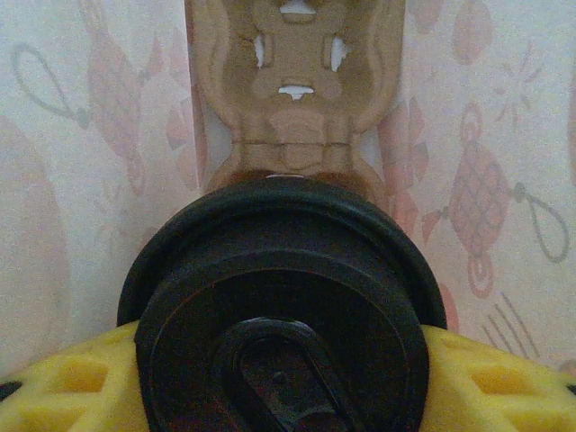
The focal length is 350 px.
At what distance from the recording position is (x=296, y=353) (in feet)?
0.254

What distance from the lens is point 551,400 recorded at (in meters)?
0.059

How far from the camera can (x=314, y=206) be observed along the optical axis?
0.269ft

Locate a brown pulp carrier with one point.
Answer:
[297,108]

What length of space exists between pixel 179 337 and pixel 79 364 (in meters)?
0.019

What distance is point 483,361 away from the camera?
0.070 m

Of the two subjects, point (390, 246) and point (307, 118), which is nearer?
point (390, 246)

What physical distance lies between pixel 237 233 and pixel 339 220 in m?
0.024

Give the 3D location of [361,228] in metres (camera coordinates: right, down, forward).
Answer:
(0.016, 0.004, 0.083)

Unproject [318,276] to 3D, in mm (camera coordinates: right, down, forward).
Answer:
(5, 13, 72)

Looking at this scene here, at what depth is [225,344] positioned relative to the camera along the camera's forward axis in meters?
0.075

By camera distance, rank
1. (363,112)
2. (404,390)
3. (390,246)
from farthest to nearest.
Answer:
(363,112) → (390,246) → (404,390)

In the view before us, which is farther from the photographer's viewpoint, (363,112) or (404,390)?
(363,112)

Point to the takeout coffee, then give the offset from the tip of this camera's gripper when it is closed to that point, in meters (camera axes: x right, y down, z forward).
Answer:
(283, 270), offset (-0.002, -0.024, -0.022)

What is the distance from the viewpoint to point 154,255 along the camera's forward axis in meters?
0.083

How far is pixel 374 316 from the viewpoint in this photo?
2.90 inches

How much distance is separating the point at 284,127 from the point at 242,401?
14.5 centimetres

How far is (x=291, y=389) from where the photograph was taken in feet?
0.262

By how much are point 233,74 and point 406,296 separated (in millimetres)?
158
